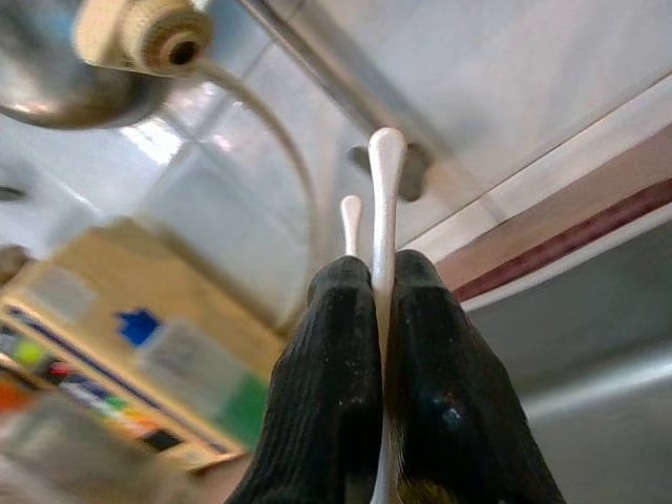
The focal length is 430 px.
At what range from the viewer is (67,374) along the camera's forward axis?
411 millimetres

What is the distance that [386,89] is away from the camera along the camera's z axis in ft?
1.199

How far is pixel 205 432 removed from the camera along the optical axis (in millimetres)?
417

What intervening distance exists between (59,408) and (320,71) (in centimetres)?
42.2

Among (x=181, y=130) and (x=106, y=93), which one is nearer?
(x=106, y=93)

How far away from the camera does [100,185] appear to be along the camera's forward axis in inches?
19.93

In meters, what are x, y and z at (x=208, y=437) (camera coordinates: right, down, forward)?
(-0.128, 0.192, 0.421)

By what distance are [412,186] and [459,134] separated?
0.260 ft

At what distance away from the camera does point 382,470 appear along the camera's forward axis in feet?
0.232

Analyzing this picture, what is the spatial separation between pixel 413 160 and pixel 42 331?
0.365 m

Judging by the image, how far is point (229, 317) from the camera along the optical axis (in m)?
0.493

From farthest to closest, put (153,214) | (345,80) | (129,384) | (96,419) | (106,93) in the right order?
(153,214)
(96,419)
(129,384)
(345,80)
(106,93)

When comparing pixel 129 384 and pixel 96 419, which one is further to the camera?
pixel 96 419

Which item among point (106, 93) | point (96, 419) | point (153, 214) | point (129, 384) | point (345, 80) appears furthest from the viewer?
point (153, 214)

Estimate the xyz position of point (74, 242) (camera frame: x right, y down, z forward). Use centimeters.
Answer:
(-25.8, -0.4, 41.3)

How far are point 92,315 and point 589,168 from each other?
0.463 metres

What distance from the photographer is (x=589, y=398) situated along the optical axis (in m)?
0.375

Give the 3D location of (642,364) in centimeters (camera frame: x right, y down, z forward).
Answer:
(25.6, 9.9, 34.9)

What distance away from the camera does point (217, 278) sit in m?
0.538

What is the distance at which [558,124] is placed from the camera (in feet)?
1.146

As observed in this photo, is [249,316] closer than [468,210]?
No

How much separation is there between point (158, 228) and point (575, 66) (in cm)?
46.7

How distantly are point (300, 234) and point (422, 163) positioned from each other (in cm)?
16.6
